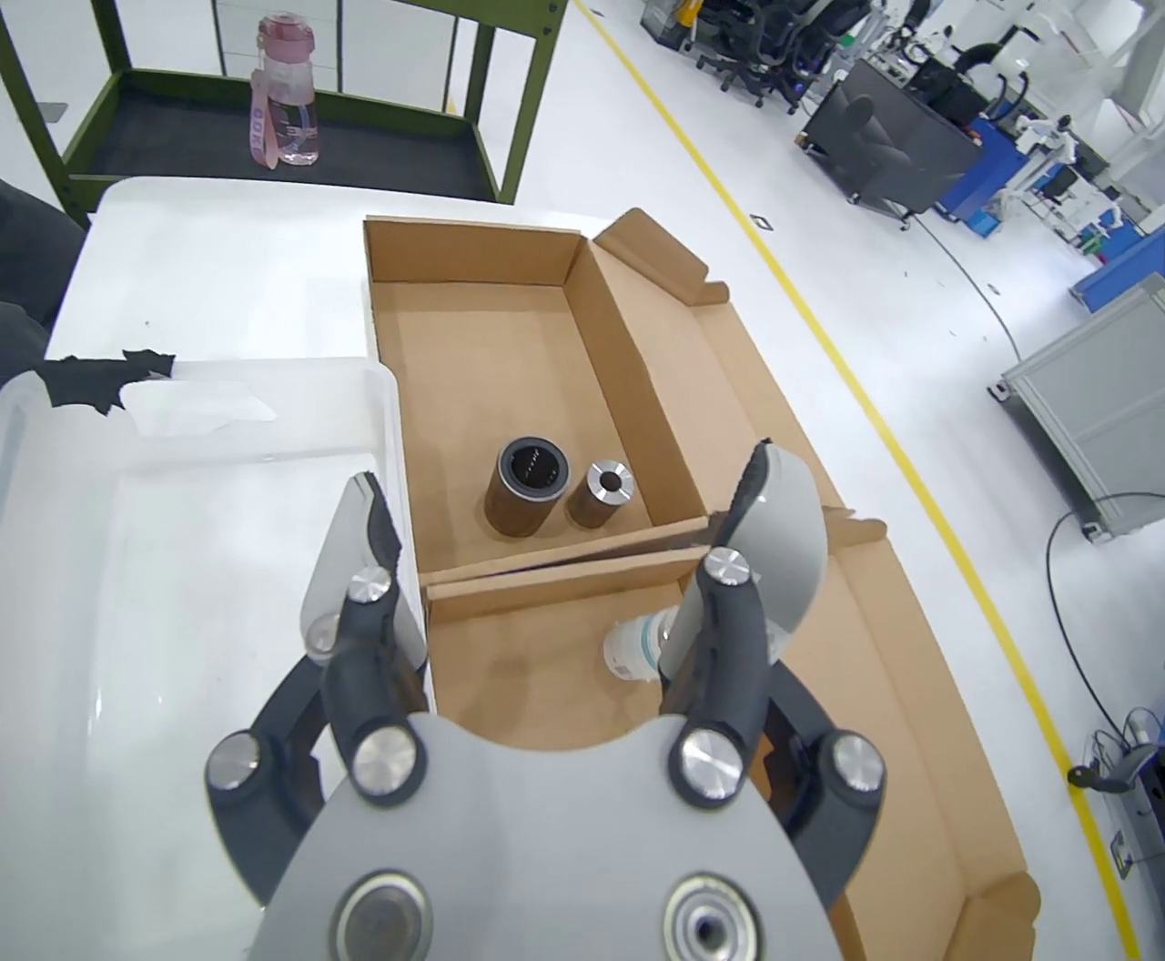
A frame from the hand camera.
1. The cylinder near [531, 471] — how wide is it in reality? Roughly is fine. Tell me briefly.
Something like 5 centimeters.
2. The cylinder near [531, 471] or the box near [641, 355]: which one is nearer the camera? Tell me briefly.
Looks like the cylinder.
